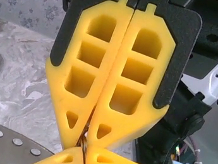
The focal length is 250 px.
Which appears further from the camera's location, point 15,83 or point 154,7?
point 15,83

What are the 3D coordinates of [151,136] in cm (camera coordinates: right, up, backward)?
(7.7, -9.8, -46.9)

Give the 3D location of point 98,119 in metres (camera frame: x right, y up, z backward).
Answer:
(-0.004, -0.014, -0.095)

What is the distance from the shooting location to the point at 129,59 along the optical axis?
0.10 meters

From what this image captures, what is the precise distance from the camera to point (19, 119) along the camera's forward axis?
0.41 m

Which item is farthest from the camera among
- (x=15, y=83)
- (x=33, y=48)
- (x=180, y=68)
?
(x=33, y=48)

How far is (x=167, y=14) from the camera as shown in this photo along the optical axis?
0.10 meters

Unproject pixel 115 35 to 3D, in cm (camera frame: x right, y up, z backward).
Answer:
(0.2, 1.8, -9.8)

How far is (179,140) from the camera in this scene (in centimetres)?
46.0

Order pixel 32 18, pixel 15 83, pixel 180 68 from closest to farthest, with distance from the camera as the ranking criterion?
pixel 180 68 → pixel 15 83 → pixel 32 18

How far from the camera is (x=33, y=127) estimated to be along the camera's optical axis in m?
0.41

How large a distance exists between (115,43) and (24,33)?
1.837 ft

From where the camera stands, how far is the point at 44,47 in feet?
1.96

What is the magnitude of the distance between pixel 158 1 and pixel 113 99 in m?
0.04

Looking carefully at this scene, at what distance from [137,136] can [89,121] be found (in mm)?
22

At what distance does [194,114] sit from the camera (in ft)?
1.38

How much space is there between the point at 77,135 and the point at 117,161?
0.070ft

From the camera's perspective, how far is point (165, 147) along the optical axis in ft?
1.54

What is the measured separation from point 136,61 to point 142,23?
1.5 centimetres

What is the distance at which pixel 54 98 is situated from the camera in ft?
0.32

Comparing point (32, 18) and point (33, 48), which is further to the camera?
point (32, 18)

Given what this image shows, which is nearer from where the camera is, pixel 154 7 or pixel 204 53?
pixel 154 7
